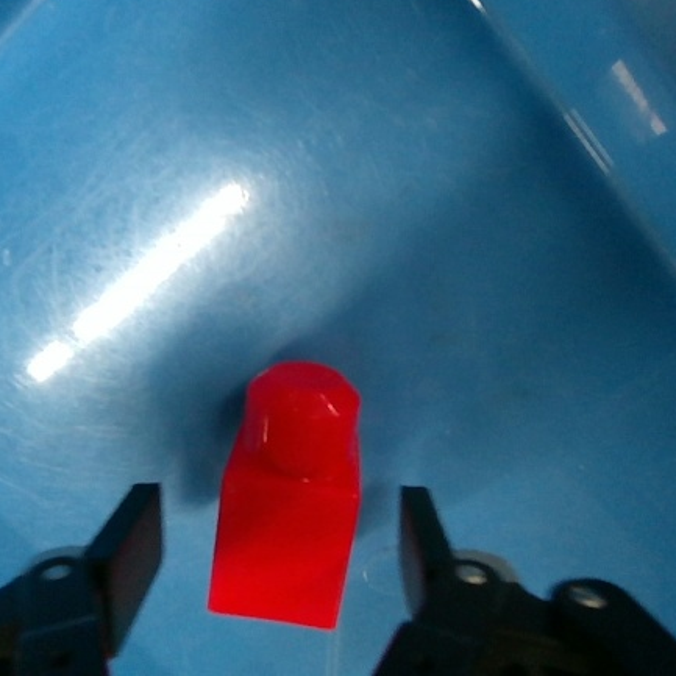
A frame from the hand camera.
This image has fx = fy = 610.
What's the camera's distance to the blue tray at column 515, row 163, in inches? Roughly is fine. It's 6 inches away.
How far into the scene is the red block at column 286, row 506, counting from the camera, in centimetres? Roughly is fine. I'd say 14 centimetres.
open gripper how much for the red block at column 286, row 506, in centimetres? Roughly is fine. 3 centimetres, roughly.
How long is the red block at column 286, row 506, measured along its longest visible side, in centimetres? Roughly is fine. 6 centimetres.
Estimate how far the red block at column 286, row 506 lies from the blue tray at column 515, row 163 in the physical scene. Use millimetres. It's about 96 millimetres.
